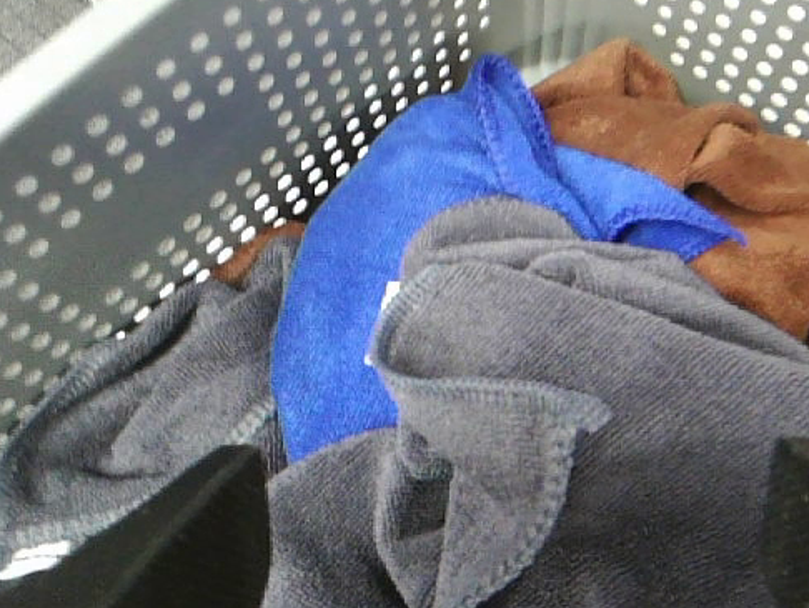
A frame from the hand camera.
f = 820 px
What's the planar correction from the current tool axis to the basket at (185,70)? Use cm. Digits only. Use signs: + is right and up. -7.7, 5.0
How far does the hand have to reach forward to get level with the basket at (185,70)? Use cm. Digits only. 10.4
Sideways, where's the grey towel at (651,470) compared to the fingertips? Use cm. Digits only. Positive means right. 3.3
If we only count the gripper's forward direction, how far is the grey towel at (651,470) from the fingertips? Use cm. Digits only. 6.2
